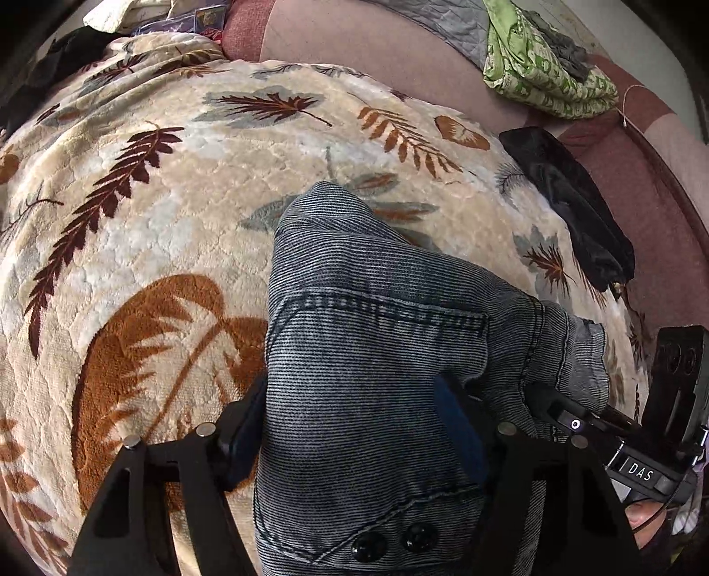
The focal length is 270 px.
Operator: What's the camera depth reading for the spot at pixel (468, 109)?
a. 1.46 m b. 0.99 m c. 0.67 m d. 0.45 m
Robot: d
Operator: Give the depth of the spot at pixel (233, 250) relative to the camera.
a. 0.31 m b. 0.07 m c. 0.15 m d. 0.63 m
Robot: c
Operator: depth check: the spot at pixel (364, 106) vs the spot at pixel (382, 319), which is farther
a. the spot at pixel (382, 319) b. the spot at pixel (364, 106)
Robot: b
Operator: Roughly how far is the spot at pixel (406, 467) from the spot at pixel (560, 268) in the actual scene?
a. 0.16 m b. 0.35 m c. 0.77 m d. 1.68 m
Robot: b
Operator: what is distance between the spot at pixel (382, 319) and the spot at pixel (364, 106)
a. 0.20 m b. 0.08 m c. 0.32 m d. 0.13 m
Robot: c
